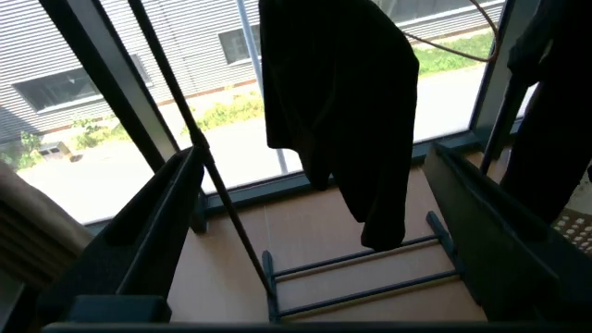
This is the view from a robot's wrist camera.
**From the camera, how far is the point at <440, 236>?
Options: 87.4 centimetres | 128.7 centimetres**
128.7 centimetres

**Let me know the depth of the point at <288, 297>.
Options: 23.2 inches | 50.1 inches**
50.1 inches

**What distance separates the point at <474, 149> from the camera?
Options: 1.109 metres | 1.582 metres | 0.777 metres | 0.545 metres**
1.582 metres

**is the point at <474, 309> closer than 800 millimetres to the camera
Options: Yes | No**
No

